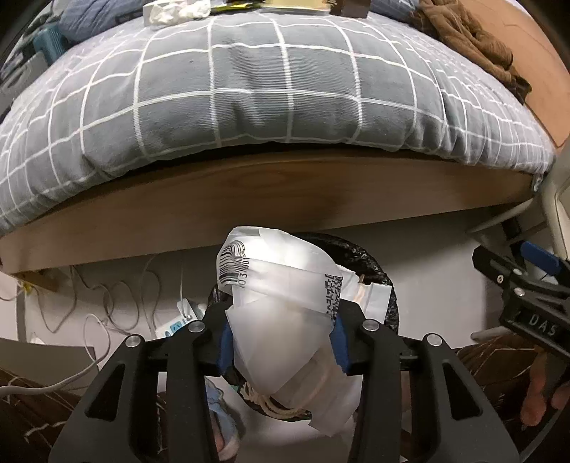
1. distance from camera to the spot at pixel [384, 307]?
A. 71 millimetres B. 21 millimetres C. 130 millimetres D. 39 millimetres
C.
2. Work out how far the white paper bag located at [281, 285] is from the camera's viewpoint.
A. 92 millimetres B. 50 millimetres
A.
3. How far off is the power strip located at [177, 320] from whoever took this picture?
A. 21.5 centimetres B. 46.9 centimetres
B.
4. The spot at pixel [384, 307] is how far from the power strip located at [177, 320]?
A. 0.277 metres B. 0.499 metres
B.
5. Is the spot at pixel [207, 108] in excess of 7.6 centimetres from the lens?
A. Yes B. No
A.
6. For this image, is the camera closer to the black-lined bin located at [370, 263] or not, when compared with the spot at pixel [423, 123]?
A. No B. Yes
A.
